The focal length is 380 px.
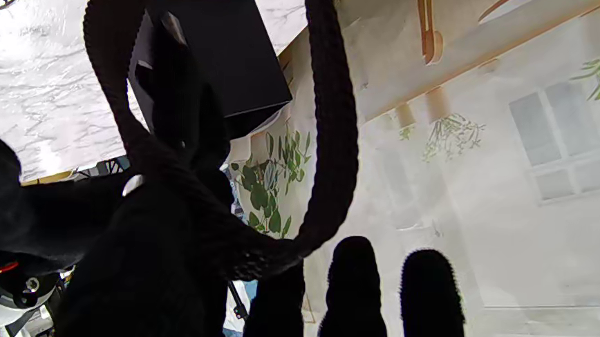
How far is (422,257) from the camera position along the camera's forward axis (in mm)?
129

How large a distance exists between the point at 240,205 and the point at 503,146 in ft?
2.677

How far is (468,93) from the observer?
0.606 m

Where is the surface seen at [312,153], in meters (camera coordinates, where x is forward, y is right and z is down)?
(0.868, 0.024, -0.031)

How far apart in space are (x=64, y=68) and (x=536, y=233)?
672 millimetres

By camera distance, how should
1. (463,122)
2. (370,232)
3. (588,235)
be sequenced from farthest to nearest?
(370,232) → (463,122) → (588,235)

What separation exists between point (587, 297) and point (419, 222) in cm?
24.6

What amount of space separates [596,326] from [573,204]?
0.167m

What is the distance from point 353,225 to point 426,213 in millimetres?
161

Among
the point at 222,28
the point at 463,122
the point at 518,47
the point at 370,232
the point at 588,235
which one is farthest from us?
the point at 370,232

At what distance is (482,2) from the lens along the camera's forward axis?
0.583 m

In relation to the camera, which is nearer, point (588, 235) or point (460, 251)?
point (588, 235)

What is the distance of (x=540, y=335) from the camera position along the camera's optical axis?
0.569 m

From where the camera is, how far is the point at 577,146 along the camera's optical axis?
0.520 meters

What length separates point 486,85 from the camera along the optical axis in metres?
0.586

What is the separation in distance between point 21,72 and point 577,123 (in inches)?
27.06

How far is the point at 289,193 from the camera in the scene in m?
0.979

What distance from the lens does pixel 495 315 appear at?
61.1cm

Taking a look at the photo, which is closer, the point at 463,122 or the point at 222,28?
the point at 222,28

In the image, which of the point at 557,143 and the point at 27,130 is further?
the point at 27,130

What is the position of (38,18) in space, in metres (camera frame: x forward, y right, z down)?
(0.359, -0.258, -0.148)

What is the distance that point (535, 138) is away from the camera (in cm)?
55.0

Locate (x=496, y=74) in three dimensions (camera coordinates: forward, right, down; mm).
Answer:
(577, 273, -130)
